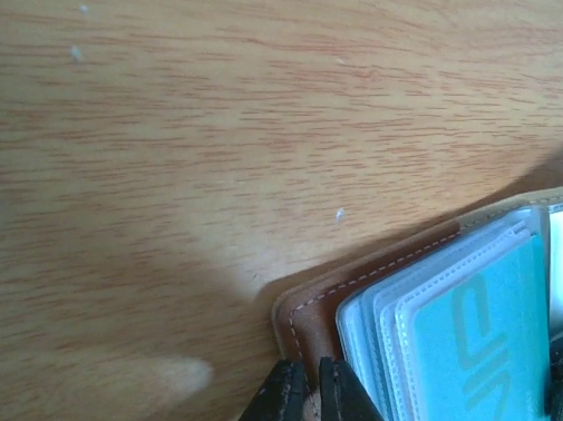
Quick one: fingertip distance to the brown card holder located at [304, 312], in centimeters?
=> 1.7
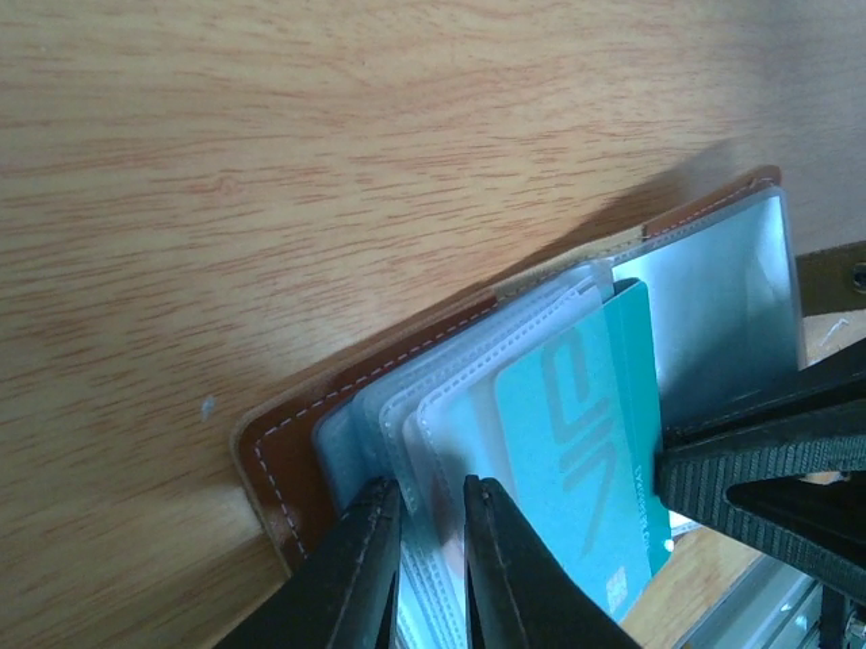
Quick one: fingertip distance to the card holder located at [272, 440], in centimeters?
=> 3.1
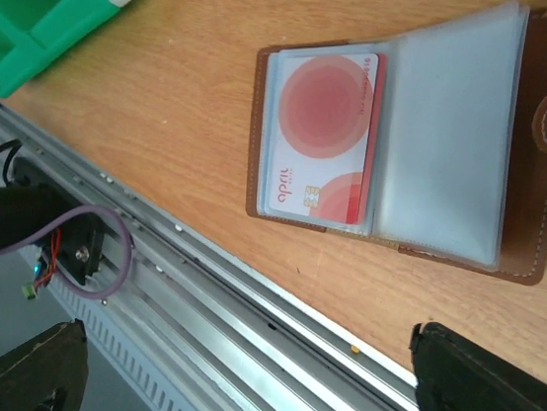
Quick one: fingertip distance to the brown card holder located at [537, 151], in centimeters?
=> 13.1
